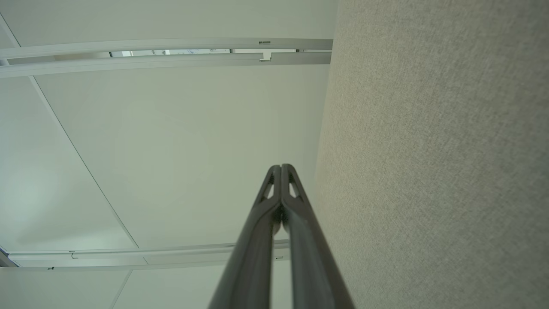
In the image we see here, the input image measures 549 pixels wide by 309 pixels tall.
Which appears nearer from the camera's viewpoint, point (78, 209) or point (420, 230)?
point (420, 230)

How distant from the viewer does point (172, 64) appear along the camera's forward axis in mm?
689

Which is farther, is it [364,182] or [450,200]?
[364,182]

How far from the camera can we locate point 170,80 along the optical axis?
72.1cm

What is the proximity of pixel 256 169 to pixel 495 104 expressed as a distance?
0.859 metres

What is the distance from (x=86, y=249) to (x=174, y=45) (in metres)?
1.364

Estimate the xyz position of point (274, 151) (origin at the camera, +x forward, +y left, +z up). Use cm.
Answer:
(89.3, -0.7, 0.5)

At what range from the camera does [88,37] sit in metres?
0.642

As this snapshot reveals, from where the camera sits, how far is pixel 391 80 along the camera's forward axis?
7.93 inches

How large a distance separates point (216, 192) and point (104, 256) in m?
0.913

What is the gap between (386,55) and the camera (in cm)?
20.7

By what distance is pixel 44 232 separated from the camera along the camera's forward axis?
108.1 cm

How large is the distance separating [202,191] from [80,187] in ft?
1.888

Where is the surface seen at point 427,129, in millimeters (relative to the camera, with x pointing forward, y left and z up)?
(163, -121, 18)

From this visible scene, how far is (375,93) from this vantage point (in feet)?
0.750

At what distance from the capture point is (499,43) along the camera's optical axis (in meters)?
0.108

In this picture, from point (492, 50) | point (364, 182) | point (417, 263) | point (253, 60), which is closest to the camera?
point (492, 50)

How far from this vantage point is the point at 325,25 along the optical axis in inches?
25.45

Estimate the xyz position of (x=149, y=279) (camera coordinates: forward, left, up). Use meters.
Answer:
(1.189, 0.710, -0.726)

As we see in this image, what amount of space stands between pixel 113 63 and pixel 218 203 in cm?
71.2

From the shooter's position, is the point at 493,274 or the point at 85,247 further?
the point at 85,247

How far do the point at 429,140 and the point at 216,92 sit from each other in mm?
701

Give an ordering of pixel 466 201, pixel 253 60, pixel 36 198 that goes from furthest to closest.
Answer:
pixel 36 198 > pixel 253 60 > pixel 466 201
